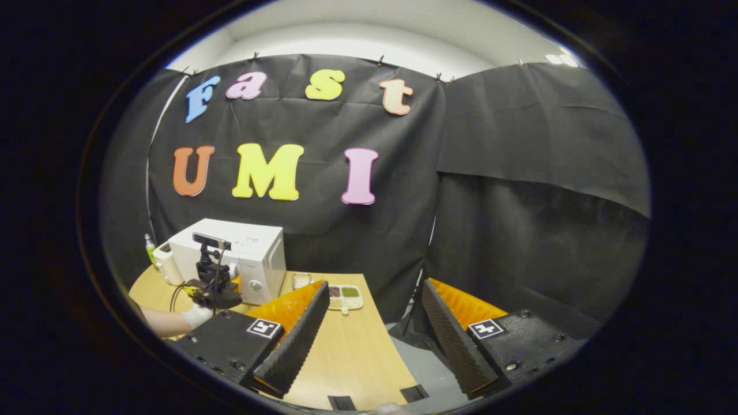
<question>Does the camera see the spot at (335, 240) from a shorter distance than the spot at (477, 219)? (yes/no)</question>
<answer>No</answer>
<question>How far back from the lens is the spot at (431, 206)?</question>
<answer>Around 91.9 cm</answer>
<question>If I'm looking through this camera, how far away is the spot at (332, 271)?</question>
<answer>Around 95.2 cm</answer>
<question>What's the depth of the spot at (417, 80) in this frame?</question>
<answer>Around 76.1 cm</answer>
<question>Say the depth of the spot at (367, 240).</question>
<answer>Around 94.2 cm</answer>
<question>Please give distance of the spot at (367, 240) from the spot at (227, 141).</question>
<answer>Around 94.0 cm</answer>
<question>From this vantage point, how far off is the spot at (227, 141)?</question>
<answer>Around 62.0 cm</answer>
